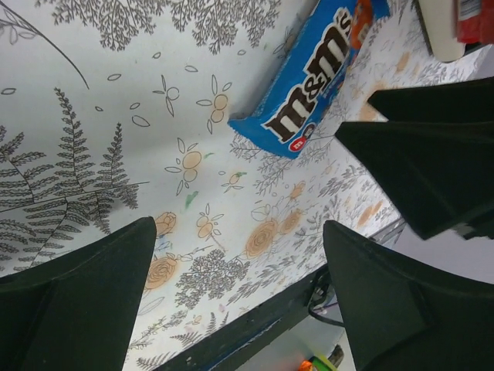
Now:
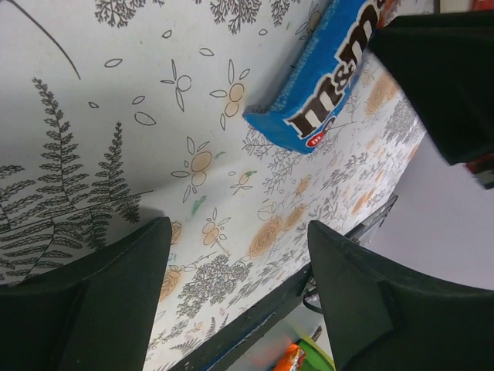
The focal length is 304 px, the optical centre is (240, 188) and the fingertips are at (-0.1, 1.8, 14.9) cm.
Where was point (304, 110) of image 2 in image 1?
[278, 116]
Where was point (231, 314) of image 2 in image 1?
[231, 313]
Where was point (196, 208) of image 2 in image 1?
[189, 202]
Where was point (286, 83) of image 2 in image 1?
[265, 94]
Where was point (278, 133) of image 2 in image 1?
[262, 138]
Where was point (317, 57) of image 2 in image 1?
[289, 71]
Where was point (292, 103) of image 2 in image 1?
[267, 110]
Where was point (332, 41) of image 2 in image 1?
[301, 57]
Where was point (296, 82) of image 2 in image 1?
[271, 92]
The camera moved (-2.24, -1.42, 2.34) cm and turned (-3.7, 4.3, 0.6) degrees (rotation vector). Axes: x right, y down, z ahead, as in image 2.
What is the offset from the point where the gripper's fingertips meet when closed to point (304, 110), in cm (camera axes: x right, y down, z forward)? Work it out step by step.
Same point in image 1: (278, 116)
Lens distortion: small
With the camera's turn undone = (278, 116) rotated by (3.7, -4.3, -0.6) degrees = (255, 95)
Shift in x = 255 - 304 = -49 px
Pixels from centre = 255 - 240 = 15 px
Depth = (focal length * move right - pixels from centre * move ahead) / shift = (304 * (-2.24) - 15 * 2.34) / (-49) = (-680.96 - 35.1) / (-49) = -716.06 / (-49) = 14.6 cm
Right of the camera = (x - centre x) * depth / focal length = (304 - 240) * 14.6 / 304 = 3.1 cm
Down from the camera = (y - centre y) * depth / focal length = (110 - 188) * 14.6 / 304 = -3.7 cm
From the fingertips = (right, down, depth) - fingertips = (3.1, -3.7, 14.6) - (-0.1, 1.8, 14.9) = (3.2, -5.5, -0.3) cm
Between the fingers? no
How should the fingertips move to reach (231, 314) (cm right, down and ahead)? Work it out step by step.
Same point in image 1: (231, 313)
Lens distortion: small
With the camera's turn undone = (231, 313) rotated by (3.7, -4.3, -0.6) degrees = (210, 291)
Shift in y = 291 - 314 = -23 px
Pixels from centre = 291 - 188 = 103 px
Depth = (focal length * move down - pixels from centre * move ahead) / shift = (304 * (-1.42) - 103 * 2.34) / (-23) = (-431.68 - 241.02) / (-23) = -672.7 / (-23) = 29.2 cm
Right of the camera: about -0.9 cm
Down from the camera: about 12.3 cm
From the fingertips = (right, down, depth) - fingertips = (-0.9, 12.3, 29.2) - (-0.1, 1.8, 14.9) = (-0.8, 10.5, 14.3) cm
Between the fingers? no
